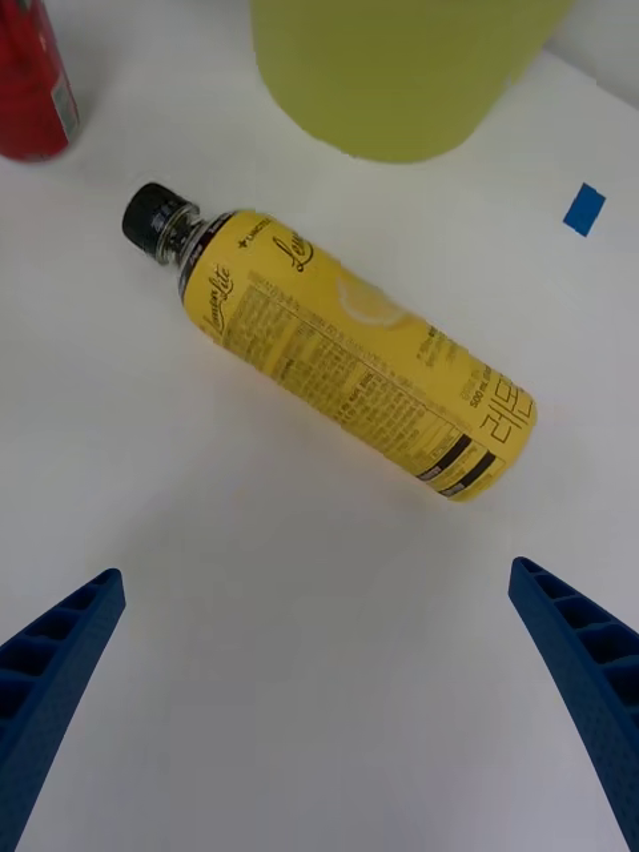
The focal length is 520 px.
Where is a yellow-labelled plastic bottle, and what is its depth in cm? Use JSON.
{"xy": [350, 350], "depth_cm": 22.1}
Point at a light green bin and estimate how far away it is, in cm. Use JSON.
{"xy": [400, 65], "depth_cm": 24.7}
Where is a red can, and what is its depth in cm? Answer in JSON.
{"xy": [33, 81], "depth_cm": 23.2}
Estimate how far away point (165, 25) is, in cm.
30.5
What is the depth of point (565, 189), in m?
0.343
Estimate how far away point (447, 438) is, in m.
0.226
